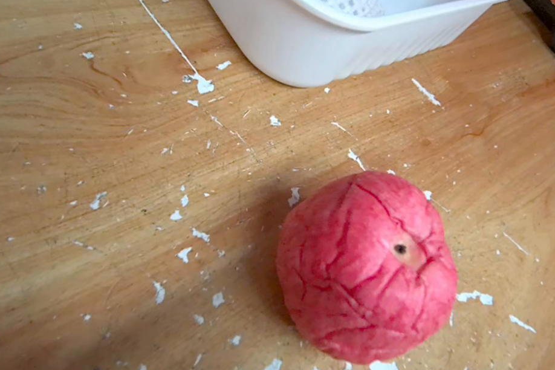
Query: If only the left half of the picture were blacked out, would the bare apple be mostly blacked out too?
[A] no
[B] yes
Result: [A]
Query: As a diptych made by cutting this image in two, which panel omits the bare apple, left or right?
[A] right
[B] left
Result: [B]
